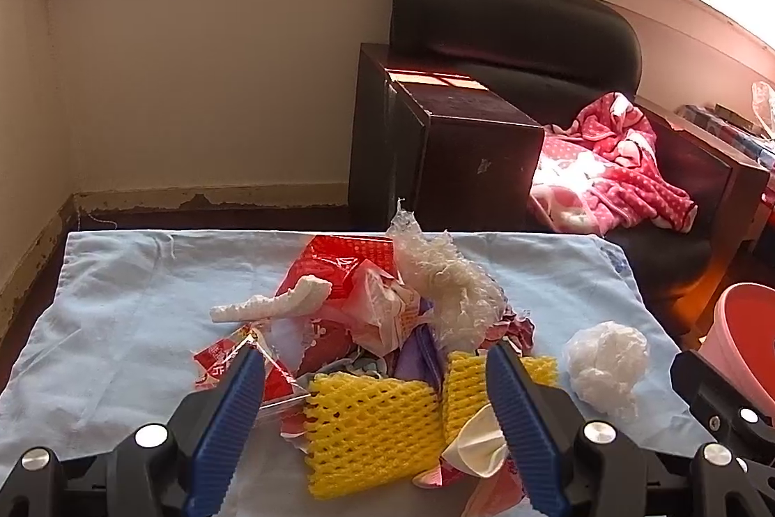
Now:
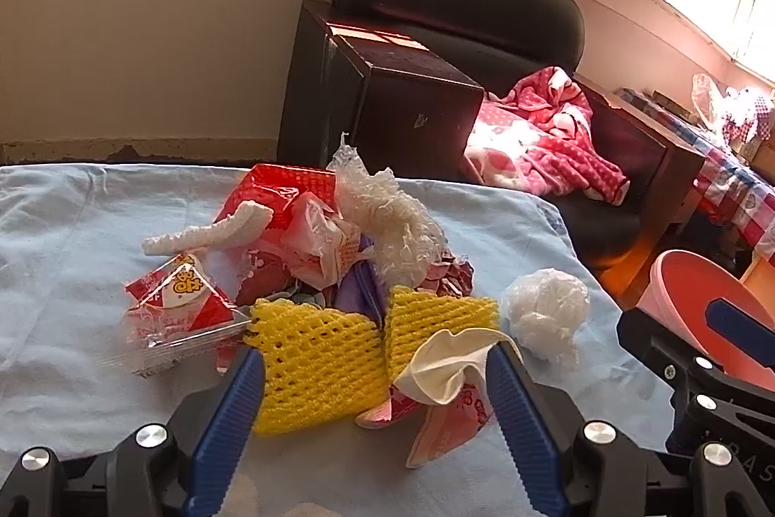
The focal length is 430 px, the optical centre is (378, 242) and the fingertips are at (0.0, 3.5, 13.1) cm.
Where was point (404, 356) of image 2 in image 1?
[460, 421]
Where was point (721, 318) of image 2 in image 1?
out of view
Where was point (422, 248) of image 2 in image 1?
[480, 313]
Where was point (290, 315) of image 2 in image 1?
[348, 388]
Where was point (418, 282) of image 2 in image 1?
[477, 344]
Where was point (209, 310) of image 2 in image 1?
[272, 383]
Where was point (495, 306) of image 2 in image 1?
[553, 365]
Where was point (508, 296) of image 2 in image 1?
[569, 351]
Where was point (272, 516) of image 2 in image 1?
out of view
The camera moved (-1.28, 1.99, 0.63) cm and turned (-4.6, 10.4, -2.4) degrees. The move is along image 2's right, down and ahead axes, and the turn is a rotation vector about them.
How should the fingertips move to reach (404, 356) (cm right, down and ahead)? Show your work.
Same point in image 1: (460, 421)
Lens distortion: too large to triangulate
Depth by eye ≈ 22.3 cm
Right of the camera ≈ 1.4 cm
Down from the camera ≈ 6.1 cm
From the fingertips = (right, down, depth) - fingertips = (1.4, 6.1, 22.3) - (0.0, 3.5, 13.1) = (1.4, 2.6, 9.2) cm
Between the fingers? no
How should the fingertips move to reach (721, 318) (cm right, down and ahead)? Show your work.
Same point in image 1: out of view, so can't triangulate
Depth by eye ≈ 18.5 cm
Right of the camera ≈ 19.7 cm
Down from the camera ≈ 4.4 cm
From the fingertips = (right, down, depth) - fingertips = (19.7, 4.4, 18.5) - (0.0, 3.5, 13.1) = (19.7, 0.9, 5.4) cm
Between the fingers? no
